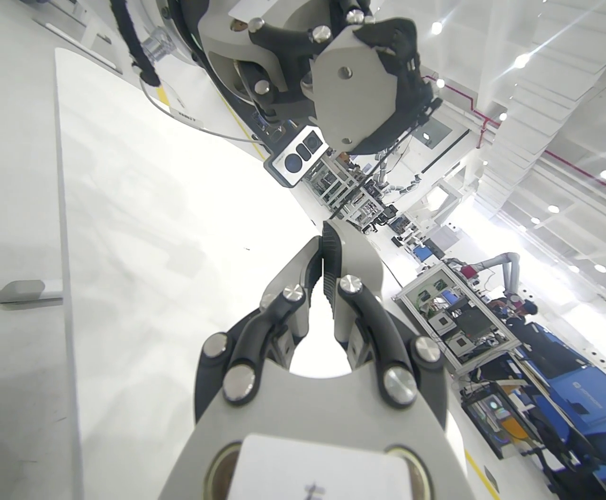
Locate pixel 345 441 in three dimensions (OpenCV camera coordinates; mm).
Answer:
(5, 47, 48)

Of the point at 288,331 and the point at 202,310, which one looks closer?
the point at 288,331

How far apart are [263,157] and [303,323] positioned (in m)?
3.721

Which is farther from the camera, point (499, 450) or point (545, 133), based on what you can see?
point (545, 133)

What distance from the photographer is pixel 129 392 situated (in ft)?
0.523

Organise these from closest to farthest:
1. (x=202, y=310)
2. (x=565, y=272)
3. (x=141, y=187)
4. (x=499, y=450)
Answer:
(x=202, y=310) < (x=141, y=187) < (x=499, y=450) < (x=565, y=272)

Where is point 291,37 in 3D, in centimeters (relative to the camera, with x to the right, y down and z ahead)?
(-1.4, -9.1, 9.8)

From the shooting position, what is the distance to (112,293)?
0.195 meters

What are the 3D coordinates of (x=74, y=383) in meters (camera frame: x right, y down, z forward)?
(-0.168, 0.102, 0.143)

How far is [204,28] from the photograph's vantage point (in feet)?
0.383

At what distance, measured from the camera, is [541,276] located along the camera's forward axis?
5633mm

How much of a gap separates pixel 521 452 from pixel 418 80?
12.283ft

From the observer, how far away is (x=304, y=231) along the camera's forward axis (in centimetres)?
67.1

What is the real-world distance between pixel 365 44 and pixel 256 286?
0.327m

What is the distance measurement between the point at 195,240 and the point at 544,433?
146.87 inches

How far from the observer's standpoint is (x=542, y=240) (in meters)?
5.893

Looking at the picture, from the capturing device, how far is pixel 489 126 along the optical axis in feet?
17.904

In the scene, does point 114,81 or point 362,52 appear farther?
point 114,81

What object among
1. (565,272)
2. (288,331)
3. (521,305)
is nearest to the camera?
(288,331)

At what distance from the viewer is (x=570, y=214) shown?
5.221m

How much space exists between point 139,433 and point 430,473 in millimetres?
205

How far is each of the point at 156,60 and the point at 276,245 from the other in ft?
1.184

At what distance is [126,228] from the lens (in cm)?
24.8
